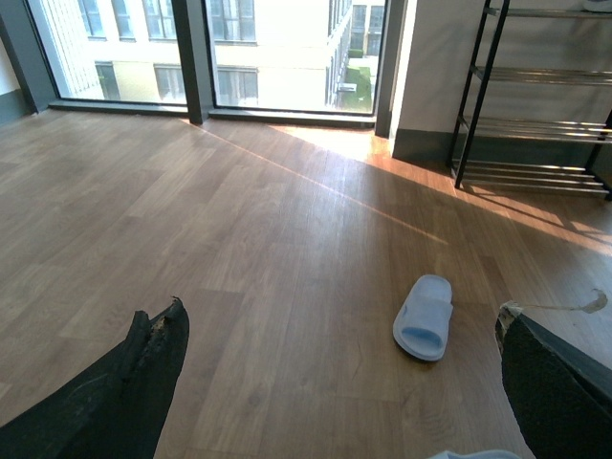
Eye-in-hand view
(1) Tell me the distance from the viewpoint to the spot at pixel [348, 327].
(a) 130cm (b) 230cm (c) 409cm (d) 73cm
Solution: d
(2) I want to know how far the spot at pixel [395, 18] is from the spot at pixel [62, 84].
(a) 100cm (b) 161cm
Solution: b
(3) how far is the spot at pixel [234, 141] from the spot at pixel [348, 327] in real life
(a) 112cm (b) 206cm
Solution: a
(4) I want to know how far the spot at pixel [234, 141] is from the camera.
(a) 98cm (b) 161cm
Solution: b
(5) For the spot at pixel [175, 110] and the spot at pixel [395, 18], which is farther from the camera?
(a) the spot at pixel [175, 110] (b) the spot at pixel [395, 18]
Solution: a
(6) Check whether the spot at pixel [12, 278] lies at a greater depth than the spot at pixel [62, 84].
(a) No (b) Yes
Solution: a
